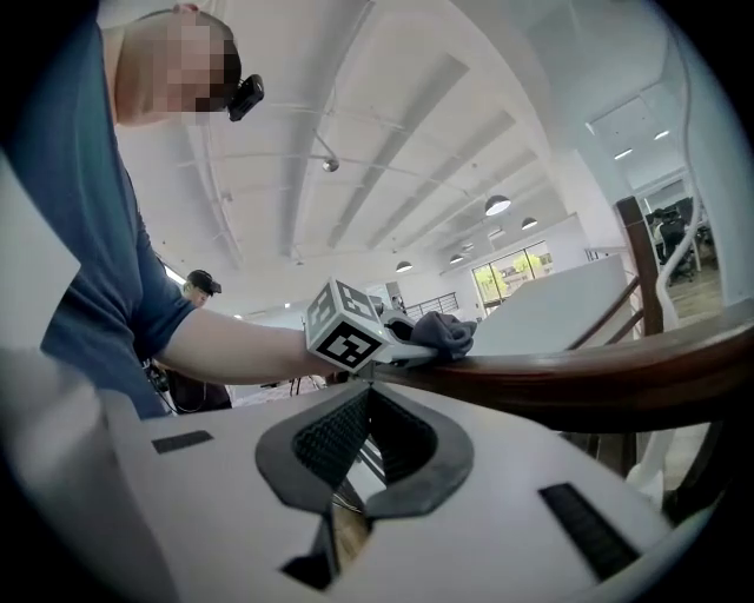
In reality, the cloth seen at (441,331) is 58 millimeters wide.
